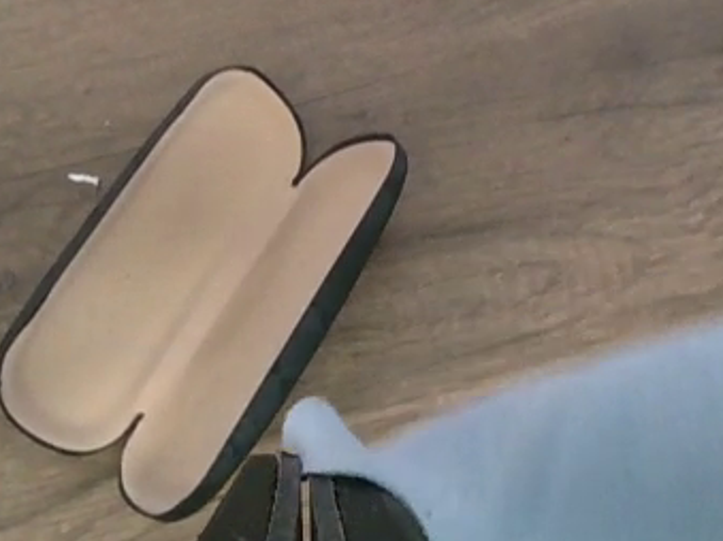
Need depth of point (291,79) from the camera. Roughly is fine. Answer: 37 centimetres
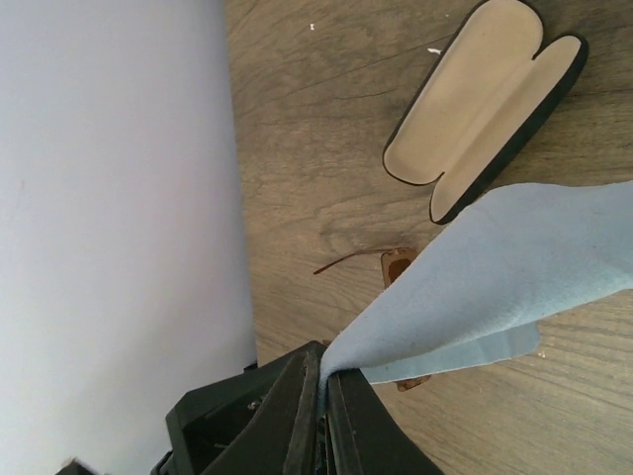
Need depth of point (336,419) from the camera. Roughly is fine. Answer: 7 centimetres
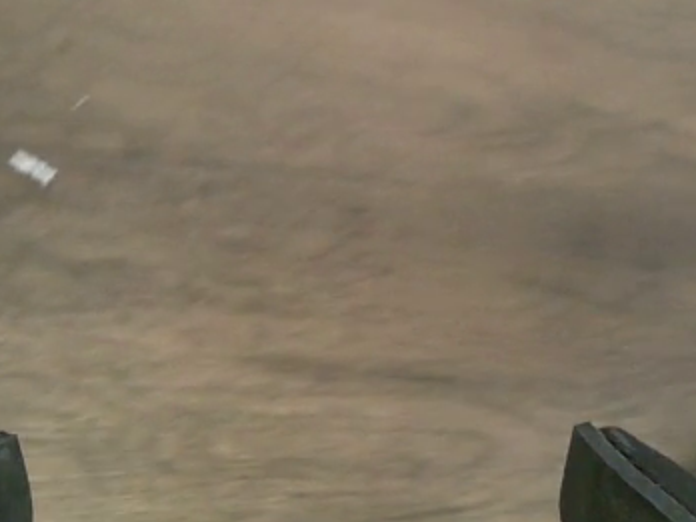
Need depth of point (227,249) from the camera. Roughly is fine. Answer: 28 centimetres
